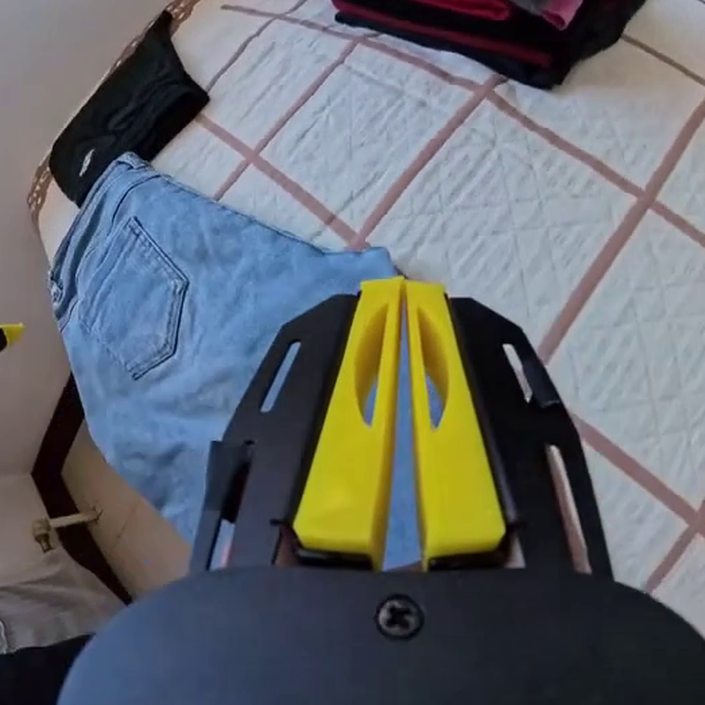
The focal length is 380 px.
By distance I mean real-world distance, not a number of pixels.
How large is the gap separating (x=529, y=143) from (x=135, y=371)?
51.4 centimetres

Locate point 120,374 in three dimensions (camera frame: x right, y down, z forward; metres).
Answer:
(-0.294, 0.029, 0.434)

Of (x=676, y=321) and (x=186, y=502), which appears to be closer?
(x=676, y=321)

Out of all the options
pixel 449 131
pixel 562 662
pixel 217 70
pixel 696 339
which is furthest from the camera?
pixel 217 70

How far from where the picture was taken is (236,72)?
52.1cm

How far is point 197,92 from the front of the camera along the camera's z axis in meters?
0.52

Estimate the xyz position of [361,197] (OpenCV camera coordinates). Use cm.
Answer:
(0.7, -16.5, 38.5)

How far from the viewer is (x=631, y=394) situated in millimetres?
261

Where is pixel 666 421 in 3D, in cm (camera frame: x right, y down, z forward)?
(26.3, 6.2, 24.5)

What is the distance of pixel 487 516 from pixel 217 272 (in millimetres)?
395

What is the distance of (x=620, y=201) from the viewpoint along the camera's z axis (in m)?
0.28

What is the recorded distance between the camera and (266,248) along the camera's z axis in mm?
381

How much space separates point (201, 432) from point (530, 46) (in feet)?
1.77

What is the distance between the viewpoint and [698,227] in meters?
0.25

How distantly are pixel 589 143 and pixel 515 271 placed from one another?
0.17 metres

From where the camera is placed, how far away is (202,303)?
0.40 meters

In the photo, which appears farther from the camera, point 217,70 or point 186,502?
point 217,70

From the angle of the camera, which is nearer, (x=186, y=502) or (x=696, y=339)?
(x=696, y=339)

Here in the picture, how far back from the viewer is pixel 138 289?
0.43 metres

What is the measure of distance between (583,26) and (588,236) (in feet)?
0.87

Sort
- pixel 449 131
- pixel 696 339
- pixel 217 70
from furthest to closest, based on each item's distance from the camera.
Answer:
pixel 217 70 > pixel 449 131 > pixel 696 339

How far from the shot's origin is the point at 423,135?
370 millimetres

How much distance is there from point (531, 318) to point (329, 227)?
0.23 meters
